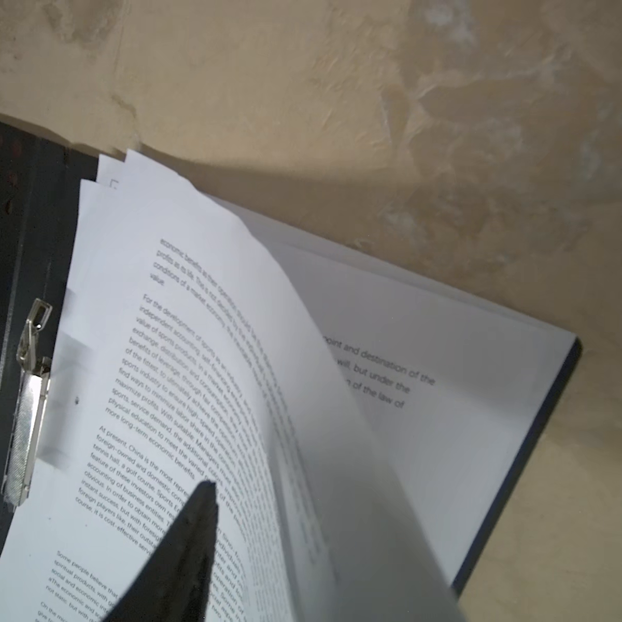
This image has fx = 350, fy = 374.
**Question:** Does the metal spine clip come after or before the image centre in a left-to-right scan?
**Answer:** before

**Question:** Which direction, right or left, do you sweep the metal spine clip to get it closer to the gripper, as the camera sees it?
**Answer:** right

